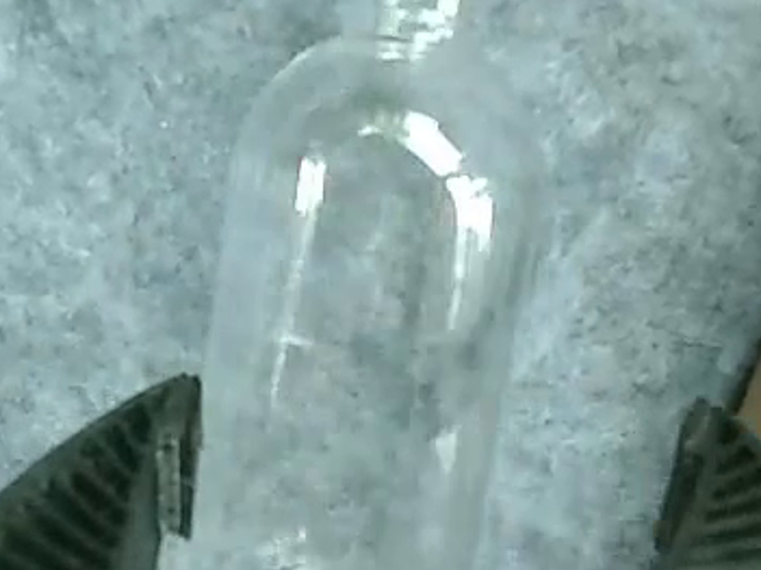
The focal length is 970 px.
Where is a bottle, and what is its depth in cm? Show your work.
Location: (384, 191)
Edges: (214, 320), (508, 362)
Span in the image = √((508 - 214)² + (362 - 320)²) = 297 px
Actual span ≈ 4.8 cm
Depth = focal length · actual span / span in the image = 970 · 4.8 / 297 = 15.7 cm
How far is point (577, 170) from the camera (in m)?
0.154
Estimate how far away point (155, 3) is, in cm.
14.2
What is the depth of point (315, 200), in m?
0.150
